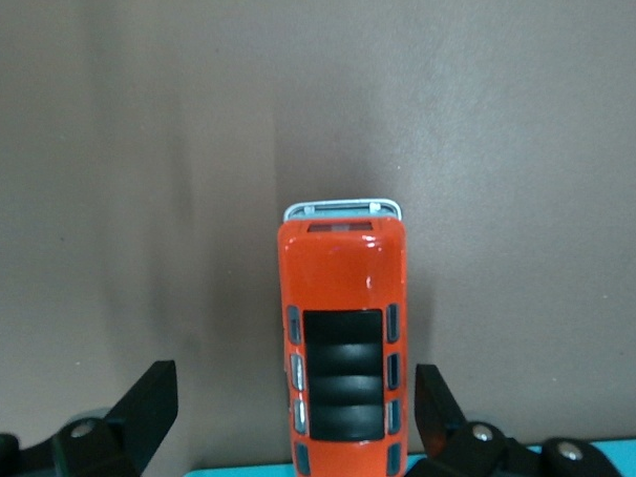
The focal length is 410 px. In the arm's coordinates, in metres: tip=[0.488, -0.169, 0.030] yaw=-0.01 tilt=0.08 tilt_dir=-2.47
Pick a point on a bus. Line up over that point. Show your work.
Bus: pixel (341, 248)
Spot straight below the gripper: (300, 374)
Gap right in the picture ~ 0.017 m
Gap up in the picture ~ 0.055 m
Picture right, in the arm's axes = (cos(yaw), sin(yaw)) = (cos(-0.01), sin(-0.01)) = (1.000, -0.010)
Picture up, in the arm's axes = (-sin(yaw), cos(yaw)) = (0.010, 1.000)
Move = gap right * picture right + gap up * picture up = 0.017 * (1.000, -0.010) + 0.055 * (0.010, 1.000) = (0.018, 0.055) m
Goal = tip + move = (0.488, -0.169) + (0.018, 0.055) = (0.506, -0.114) m
Length of the move = sqrt(0.018**2 + 0.055**2) = 0.058 m
Already lined up (within 0.02 m)? 0.058 >= 0.02, so no
